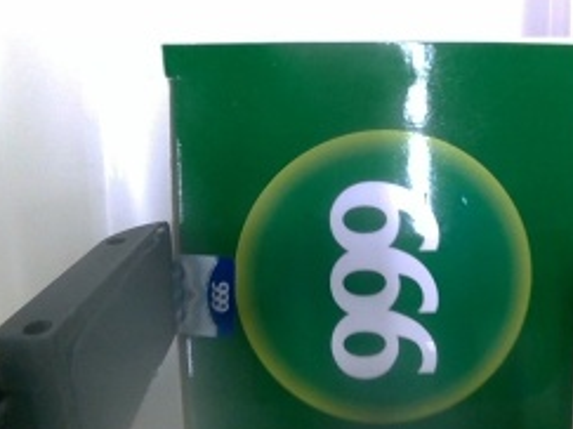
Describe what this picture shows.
A dark gripper finger is at the left beside a glossy green box with a yellow-edged circle and sideways white digits that look like 999 or 666, against a pale background.

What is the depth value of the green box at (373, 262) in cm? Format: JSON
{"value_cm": 8.0}

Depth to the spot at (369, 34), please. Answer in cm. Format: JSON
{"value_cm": 17.7}

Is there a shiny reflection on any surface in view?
Yes, a bright streak of light reflects off the glossy surface.

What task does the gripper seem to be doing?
Handling or approaching a package.

